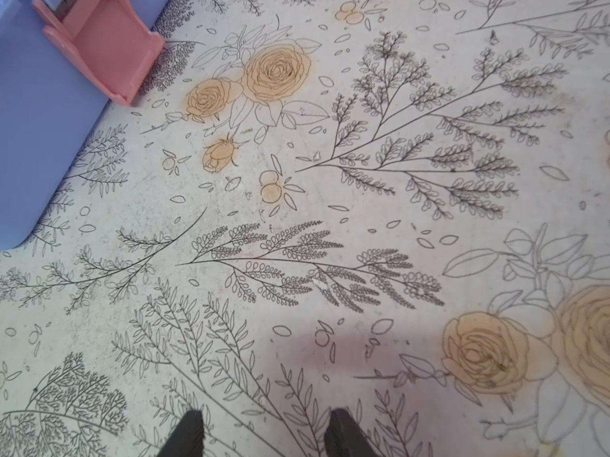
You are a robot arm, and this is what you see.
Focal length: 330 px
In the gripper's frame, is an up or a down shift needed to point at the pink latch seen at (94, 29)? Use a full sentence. For pointing at the pink latch seen at (94, 29), the required vertical shift in the end effector's frame is up.
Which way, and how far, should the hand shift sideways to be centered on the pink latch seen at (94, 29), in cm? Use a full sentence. Taken left-right from the claw, the pink latch seen at (94, 29) is located 8.9 cm to the left.
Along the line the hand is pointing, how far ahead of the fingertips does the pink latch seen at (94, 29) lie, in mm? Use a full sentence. Only counting the approach direction, the pink latch seen at (94, 29) is forward of the fingertip plane by 145 mm.
